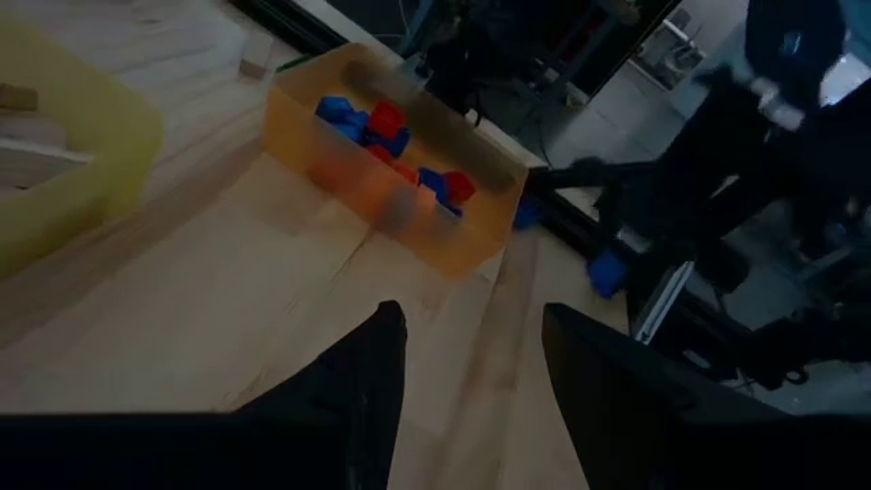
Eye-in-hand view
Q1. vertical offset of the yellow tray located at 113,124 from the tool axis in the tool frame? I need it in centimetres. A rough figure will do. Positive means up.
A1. 3

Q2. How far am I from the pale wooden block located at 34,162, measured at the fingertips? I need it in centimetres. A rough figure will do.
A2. 30

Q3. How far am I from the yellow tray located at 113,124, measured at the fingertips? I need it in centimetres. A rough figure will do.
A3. 31

